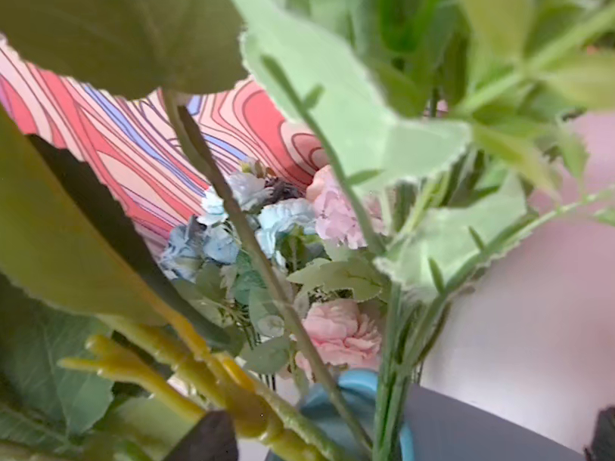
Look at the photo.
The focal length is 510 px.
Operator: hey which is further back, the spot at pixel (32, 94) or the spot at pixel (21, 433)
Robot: spot at pixel (32, 94)
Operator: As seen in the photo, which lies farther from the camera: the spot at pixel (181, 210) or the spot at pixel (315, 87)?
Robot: spot at pixel (181, 210)
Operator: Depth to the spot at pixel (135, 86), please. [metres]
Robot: 0.154
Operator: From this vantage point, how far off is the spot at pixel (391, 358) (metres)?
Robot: 0.141
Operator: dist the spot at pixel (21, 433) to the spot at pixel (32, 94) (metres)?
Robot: 0.667
